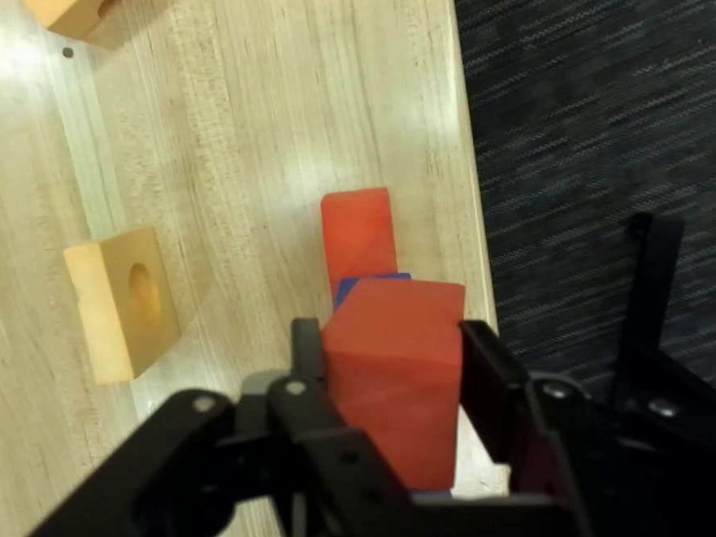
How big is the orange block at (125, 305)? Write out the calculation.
Actual span ~ 7.4 cm
Edge pixels: (109, 238), (142, 373)
Span in the image = sqrt((142 - 109)**2 + (373 - 238)**2) = 139 px
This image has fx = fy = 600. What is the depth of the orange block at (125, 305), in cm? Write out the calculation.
Depth = focal length * actual span / span in the image = 600 * 7.4 / 139 = 31.9 cm
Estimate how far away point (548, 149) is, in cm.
124.4
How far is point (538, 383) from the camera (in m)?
0.128
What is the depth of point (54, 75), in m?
0.361
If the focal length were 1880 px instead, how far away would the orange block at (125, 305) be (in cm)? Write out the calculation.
Depth = focal length * actual span / span in the image = 1880 * 7.4 / 139 = 100.1 cm
